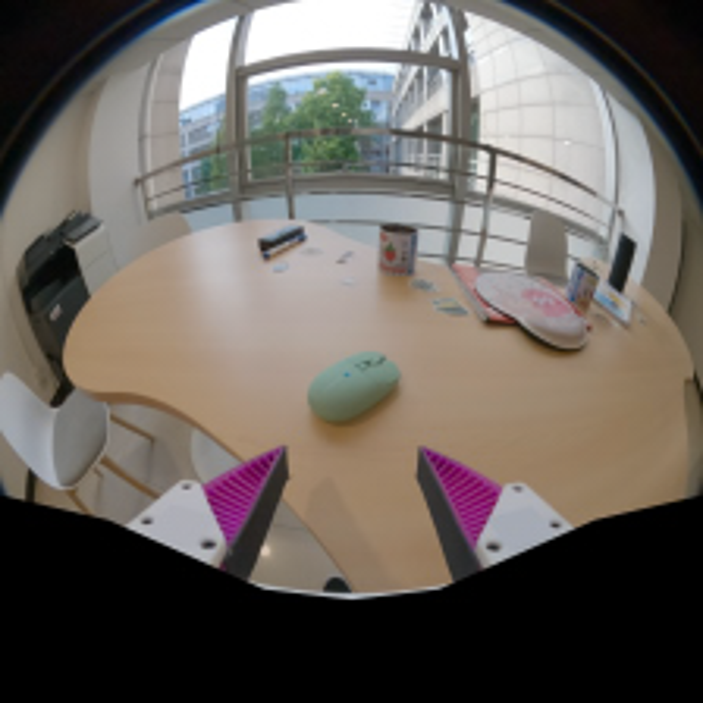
Planning a pinch grasp on the pale green mouse seen at (356, 384): how wide is it in cm? Leave out the unit. -> 5.1
Which sits closer to the camera, the pale green mouse seen at (356, 384) or the light wooden table seen at (221, 331), in this frame? -> pale green mouse
what is distance between the small box seen at (397, 246) and the pale green mouse seen at (356, 384)
Report lengths in cm. Leave out the unit. -> 30.1
What's the range from the camera to the small box seen at (397, 246) in cm? Leave out the unit. -> 45.2
